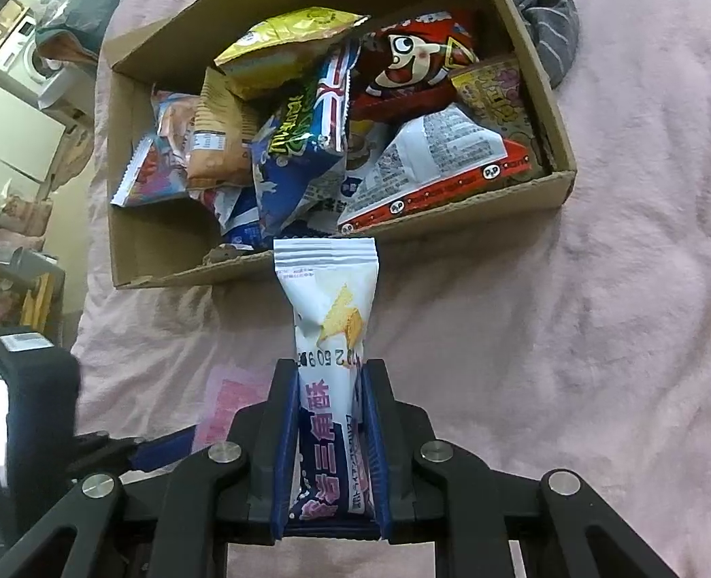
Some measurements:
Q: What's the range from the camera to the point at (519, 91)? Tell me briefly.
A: Looks like 18.5 cm.
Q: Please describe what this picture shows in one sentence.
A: A black gripper with blue pads holds a narrow white and dark blue packet above a pale pink cloth, in front of an open cardboard box filled with assorted snack packages.
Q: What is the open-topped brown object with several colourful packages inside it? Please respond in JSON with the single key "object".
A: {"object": "cardboard box"}
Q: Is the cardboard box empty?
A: No, it is not.
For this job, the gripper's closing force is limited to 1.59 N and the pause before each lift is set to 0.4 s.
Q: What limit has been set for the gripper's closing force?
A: 1.59 N
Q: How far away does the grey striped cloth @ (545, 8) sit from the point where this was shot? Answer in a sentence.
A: It's about 21.9 cm away.
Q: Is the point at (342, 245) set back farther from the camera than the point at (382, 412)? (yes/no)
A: Yes
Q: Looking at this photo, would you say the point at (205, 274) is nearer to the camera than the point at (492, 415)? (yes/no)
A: No
